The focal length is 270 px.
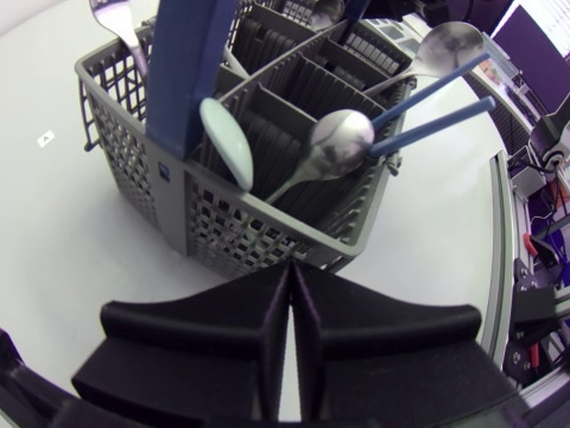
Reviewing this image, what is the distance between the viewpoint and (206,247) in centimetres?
15.8

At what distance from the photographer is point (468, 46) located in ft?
0.424

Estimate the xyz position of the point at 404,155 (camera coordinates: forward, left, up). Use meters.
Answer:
(0.321, -0.156, 0.075)

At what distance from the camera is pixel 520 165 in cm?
35.4

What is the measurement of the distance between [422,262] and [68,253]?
1.047ft

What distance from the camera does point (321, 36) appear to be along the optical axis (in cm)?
15.9

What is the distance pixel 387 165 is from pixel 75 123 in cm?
26.8

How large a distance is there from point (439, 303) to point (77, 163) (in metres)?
0.370

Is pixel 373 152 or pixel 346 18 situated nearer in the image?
pixel 373 152

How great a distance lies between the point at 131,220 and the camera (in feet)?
0.587

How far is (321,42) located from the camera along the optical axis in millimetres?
168

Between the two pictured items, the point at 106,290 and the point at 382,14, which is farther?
the point at 382,14

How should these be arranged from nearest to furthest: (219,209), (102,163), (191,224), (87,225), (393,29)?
(219,209) < (191,224) < (87,225) < (102,163) < (393,29)

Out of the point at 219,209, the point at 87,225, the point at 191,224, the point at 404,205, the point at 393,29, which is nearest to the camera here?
the point at 219,209

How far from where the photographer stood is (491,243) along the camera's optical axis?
31.6 centimetres

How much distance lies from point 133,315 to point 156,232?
0.159 meters

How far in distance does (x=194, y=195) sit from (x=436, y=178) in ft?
1.071

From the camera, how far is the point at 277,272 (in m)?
0.088

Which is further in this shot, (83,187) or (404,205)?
(404,205)

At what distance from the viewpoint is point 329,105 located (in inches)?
6.18

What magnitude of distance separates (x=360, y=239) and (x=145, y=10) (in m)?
0.468

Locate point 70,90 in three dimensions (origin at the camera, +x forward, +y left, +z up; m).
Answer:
(0.201, 0.236, 0.127)

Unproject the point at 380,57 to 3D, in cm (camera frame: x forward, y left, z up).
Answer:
(21.0, -8.9, 14.5)
